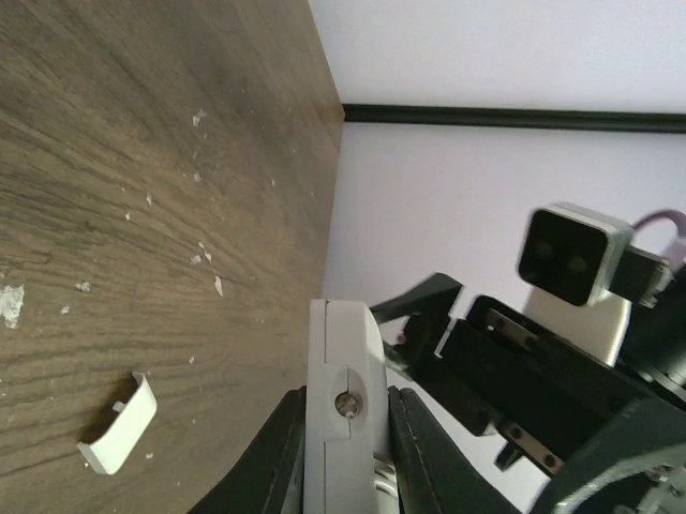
> Given point (645, 268) and point (471, 85), return the one farther from the camera.
A: point (645, 268) B: point (471, 85)
B
> How far is point (427, 86) from where the picture was taken?
A: 3.752m B: 1.730m C: 0.797m D: 8.139m
C
> Point (316, 58) closer than point (494, 195)?
A: No B: Yes
B
> I want to know how far point (244, 469) is from the camera.
A: 0.103m B: 0.060m
B
> Checking: how far is point (515, 44) from my camera right now?
A: 0.662m B: 0.148m C: 0.313m D: 0.070m
A
